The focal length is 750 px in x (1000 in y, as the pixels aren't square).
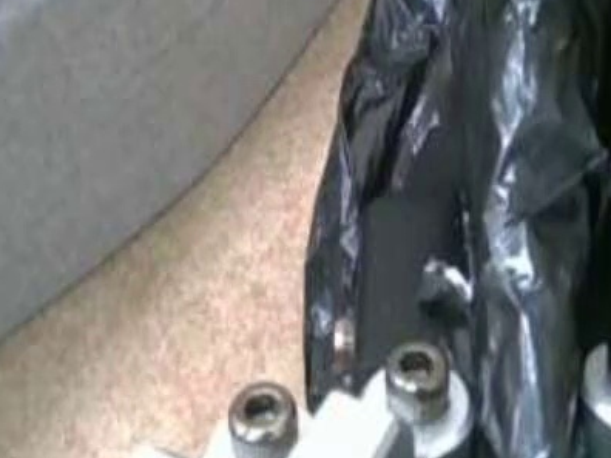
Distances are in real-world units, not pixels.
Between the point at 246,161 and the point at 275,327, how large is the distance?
11.2 cm

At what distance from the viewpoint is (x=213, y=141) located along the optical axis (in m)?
0.556

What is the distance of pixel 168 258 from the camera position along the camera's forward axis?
1.765 ft

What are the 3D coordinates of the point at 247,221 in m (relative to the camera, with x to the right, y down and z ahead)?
(-0.039, -0.004, 0.538)

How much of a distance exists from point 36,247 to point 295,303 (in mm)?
169

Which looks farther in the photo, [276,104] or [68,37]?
[276,104]

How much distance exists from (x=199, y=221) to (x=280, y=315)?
0.297 feet

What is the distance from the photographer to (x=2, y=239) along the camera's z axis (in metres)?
0.482

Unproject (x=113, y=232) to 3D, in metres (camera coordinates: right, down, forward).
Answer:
(-0.131, 0.002, 0.534)

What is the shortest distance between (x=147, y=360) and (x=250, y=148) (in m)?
0.140

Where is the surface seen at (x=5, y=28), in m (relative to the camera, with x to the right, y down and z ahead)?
(-0.155, -0.078, 0.403)

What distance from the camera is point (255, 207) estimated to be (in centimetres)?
54.0

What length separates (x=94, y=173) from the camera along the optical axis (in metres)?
0.495

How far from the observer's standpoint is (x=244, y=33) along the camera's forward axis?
529 millimetres

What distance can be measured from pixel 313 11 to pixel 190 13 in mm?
134

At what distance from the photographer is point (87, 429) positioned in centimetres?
49.3

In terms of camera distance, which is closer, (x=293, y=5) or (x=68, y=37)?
(x=68, y=37)

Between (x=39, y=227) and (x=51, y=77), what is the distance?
0.089m

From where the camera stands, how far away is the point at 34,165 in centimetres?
46.3

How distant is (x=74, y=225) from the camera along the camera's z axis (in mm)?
510
